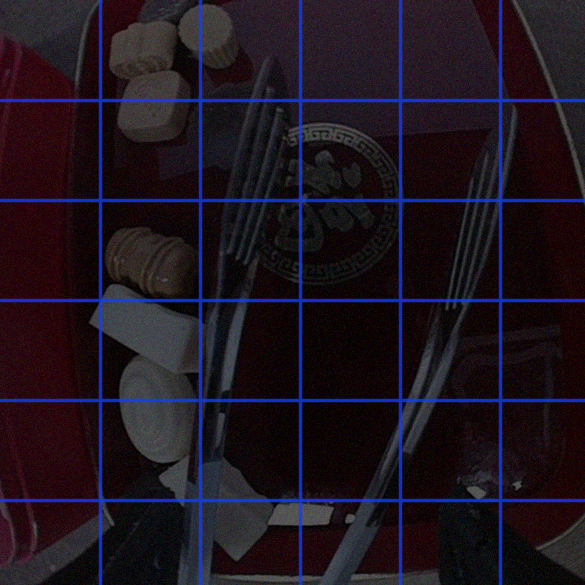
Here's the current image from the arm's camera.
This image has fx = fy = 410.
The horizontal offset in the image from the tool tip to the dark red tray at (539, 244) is 7.6 centimetres to the right.
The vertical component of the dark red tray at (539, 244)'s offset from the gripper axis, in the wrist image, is 5.2 centimetres up.
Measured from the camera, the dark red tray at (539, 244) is 12.0 centimetres away.
